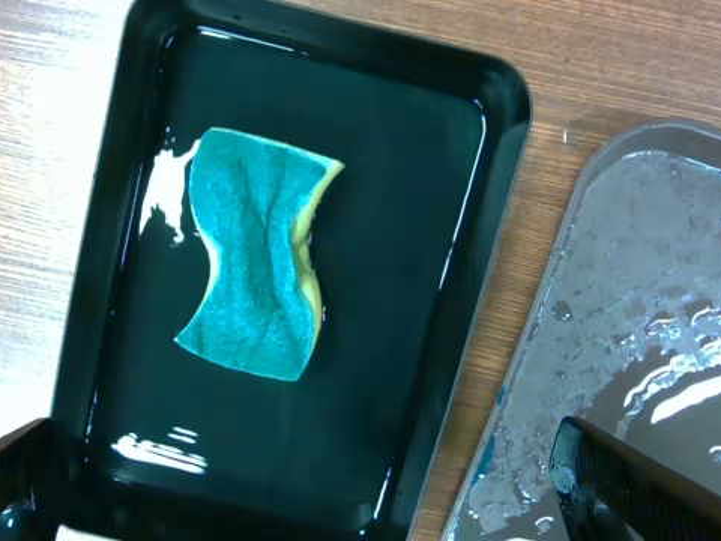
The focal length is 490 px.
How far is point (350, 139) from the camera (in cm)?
25.6
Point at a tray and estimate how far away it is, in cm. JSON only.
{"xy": [221, 453], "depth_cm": 27.7}
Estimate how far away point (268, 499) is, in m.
0.28
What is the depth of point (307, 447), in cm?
27.6
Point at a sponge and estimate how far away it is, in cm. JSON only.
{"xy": [260, 181], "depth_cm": 23.0}
